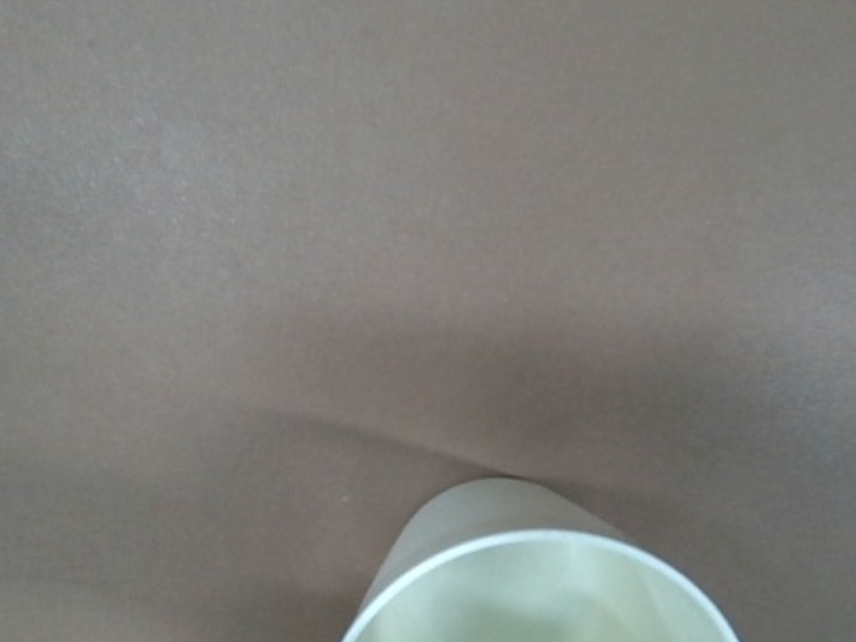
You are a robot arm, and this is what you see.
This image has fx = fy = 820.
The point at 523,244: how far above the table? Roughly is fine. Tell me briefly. It's 0 cm up.
